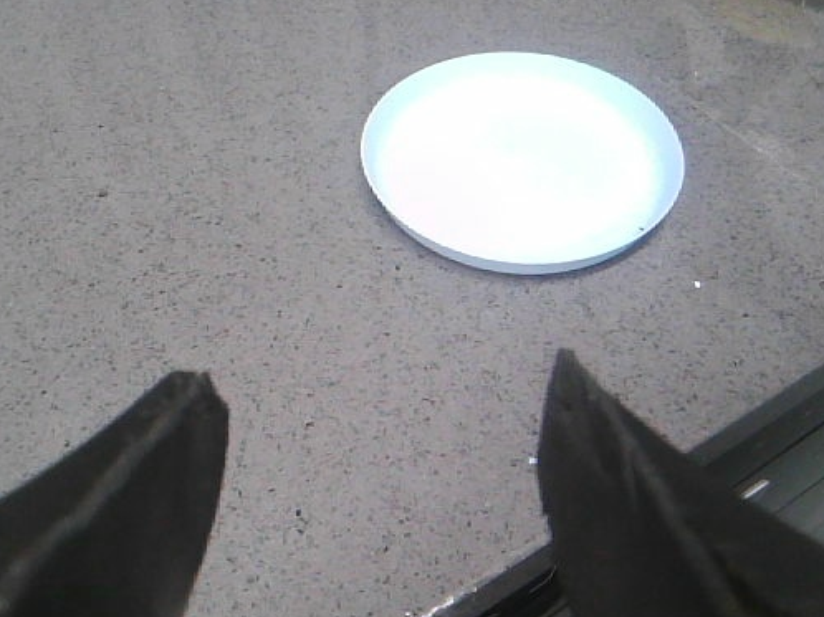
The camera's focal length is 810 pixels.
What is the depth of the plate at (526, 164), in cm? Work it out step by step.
Physical size ≈ 17.9 cm
Edge pixels: (363, 163), (682, 163)
Apparent size = 682 - 363 = 319 px
Distance from the camera = focal length × physical size / apparent size = 810 × 17.9 / 319 = 45.5 cm
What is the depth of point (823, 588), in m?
0.068
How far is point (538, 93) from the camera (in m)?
0.519
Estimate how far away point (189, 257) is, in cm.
44.0
